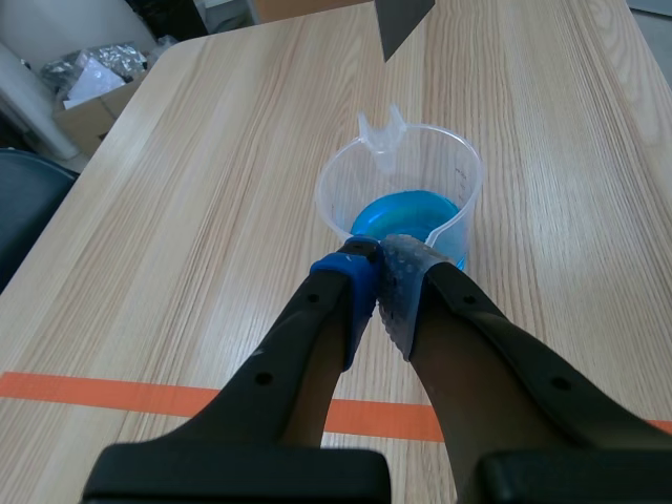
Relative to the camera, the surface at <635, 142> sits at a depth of 12.3 inches.
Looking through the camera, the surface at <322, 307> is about 3.5 inches away.
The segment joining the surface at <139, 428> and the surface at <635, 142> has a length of 16.5 inches.
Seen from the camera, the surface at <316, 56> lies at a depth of 20.2 inches.
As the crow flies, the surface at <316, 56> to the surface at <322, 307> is 19.6 inches.
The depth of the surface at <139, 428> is 11.0 inches.
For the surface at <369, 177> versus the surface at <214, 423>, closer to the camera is the surface at <214, 423>.
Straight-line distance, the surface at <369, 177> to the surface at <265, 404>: 9.2 inches.
